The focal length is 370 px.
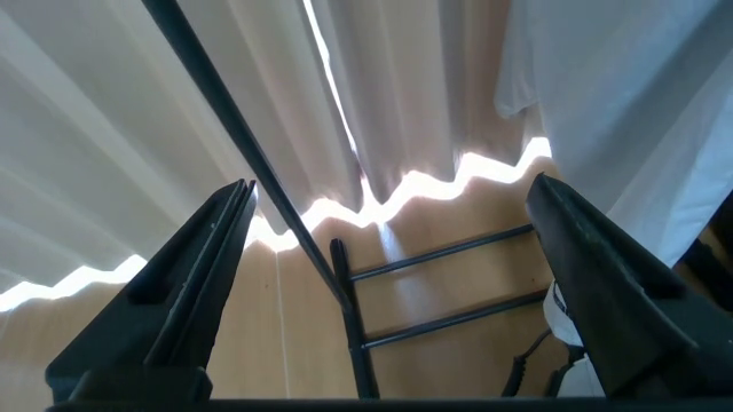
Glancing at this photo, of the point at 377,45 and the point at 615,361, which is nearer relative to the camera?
the point at 615,361

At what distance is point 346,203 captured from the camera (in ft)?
3.21

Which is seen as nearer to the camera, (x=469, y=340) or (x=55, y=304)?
(x=469, y=340)

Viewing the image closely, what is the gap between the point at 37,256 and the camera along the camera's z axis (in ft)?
3.09

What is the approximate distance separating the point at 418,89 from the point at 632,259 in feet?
2.15

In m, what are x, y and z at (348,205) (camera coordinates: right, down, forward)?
(-0.034, -0.002, 0.980)

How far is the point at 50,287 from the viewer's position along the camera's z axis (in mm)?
1054

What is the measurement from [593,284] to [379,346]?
0.71 m

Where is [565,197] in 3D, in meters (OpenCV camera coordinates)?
(0.088, -0.004, 0.161)

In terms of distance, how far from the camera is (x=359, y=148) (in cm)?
83.4

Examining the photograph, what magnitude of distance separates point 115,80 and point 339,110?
395mm

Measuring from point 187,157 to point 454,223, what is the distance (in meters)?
0.62

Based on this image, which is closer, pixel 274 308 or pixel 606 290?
pixel 606 290

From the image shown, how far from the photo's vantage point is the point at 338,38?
63.0 cm

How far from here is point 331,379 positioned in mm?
780

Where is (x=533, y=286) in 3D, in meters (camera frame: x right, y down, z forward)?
(0.366, 0.172, 0.794)

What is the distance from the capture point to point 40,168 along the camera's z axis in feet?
2.42

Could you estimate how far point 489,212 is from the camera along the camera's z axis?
907 millimetres

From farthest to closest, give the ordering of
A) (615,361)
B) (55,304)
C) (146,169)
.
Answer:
1. (55,304)
2. (146,169)
3. (615,361)

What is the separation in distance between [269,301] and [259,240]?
0.588ft

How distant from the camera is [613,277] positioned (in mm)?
123

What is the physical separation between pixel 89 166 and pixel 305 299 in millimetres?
533

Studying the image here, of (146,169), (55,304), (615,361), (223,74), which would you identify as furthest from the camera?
(55,304)
